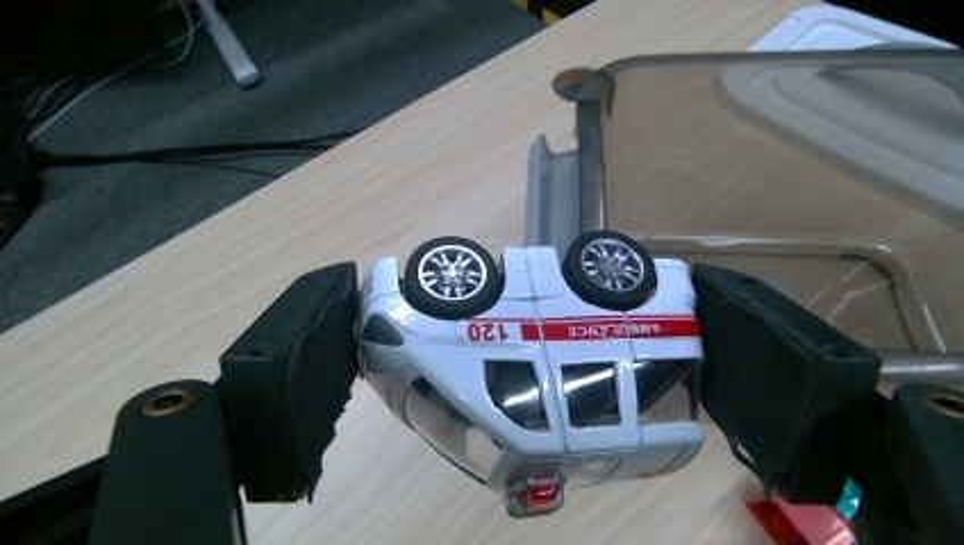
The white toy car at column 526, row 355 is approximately 6 centimetres in width.
